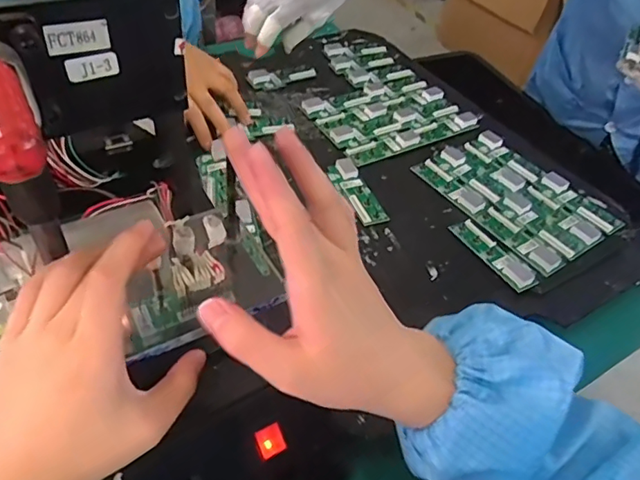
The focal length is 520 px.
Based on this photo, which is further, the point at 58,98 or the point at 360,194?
the point at 360,194

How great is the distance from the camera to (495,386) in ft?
0.94

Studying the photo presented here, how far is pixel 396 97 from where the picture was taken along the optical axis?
0.73m

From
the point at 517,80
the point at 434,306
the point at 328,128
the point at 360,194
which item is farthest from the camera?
the point at 517,80

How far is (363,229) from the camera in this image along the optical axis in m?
0.55

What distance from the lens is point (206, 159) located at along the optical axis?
1.961 ft

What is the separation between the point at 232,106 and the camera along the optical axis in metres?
0.64

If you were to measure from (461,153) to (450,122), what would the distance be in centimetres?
7.1

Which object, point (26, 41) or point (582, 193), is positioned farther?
point (582, 193)

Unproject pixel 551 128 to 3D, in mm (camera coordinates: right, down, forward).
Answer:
(478, -231, 1079)

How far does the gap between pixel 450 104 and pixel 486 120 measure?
54mm

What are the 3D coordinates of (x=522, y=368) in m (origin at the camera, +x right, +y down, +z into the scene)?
(0.109, 0.069, 0.280)

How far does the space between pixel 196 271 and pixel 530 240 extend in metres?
0.37

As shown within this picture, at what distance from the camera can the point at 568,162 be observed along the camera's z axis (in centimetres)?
106.6

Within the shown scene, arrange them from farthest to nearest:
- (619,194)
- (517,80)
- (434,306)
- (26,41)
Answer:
1. (517,80)
2. (619,194)
3. (434,306)
4. (26,41)

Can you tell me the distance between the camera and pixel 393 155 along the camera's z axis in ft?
2.10

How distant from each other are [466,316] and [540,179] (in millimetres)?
359

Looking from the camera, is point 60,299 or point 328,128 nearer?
point 60,299

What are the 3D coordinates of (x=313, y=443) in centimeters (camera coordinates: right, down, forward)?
(-0.5, 15.2, 38.8)

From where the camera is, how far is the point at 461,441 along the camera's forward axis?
27.1 centimetres

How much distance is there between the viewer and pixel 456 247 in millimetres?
539

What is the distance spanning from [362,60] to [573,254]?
43.1cm

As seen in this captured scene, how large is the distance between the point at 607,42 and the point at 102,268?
828 mm
